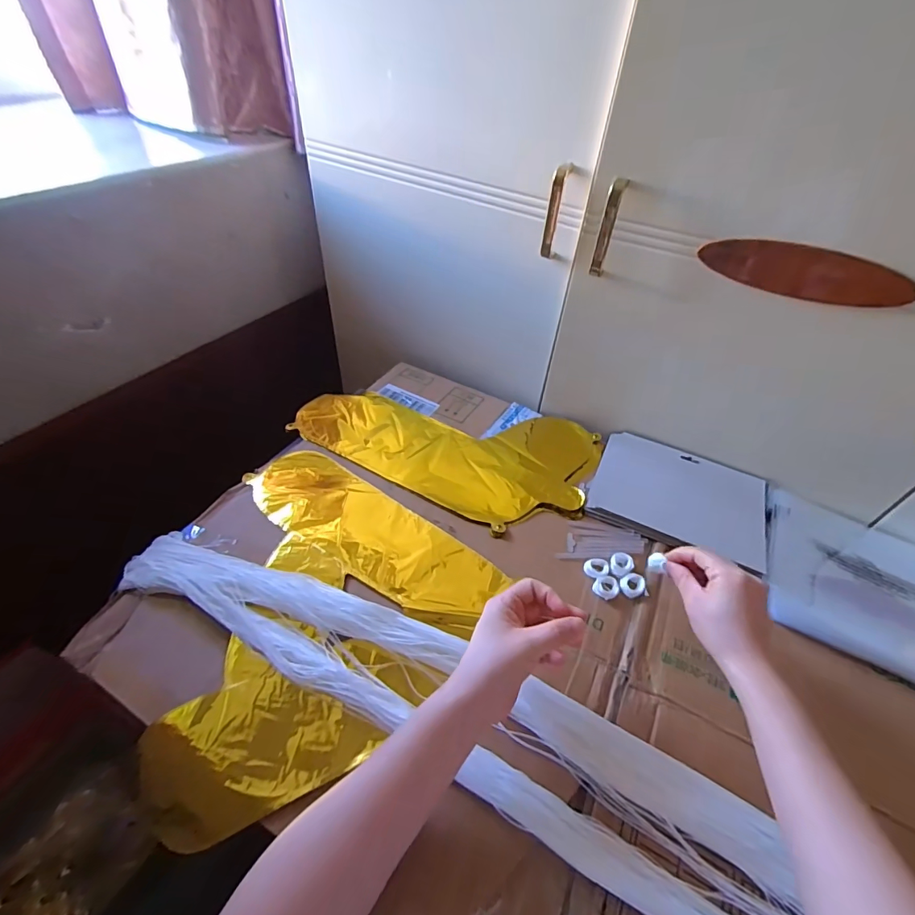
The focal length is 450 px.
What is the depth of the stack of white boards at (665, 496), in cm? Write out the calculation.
Edge pixels: (592, 478), (767, 541)
True size: about 24.1 cm
Size in pixels = sqrt((767 - 592)^2 + (541 - 478)^2) = 186 px
Depth = focal length * true size / size in pixels = 450 * 24.1 / 186 = 58.3 cm
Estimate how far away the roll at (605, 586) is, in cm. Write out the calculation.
Edge pixels: (591, 588), (619, 588)
True size: about 3.0 cm
Size in pixels = 619 - 591 = 28 px
Depth = focal length * true size / size in pixels = 450 * 3.0 / 28 = 48.2 cm
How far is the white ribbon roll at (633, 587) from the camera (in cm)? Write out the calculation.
Edge pixels: (619, 585), (646, 586)
True size: about 2.9 cm
Size in pixels = sqrt((646 - 619)^2 + (586 - 585)^2) = 27 px
Depth = focal length * true size / size in pixels = 450 * 2.9 / 27 = 48.3 cm
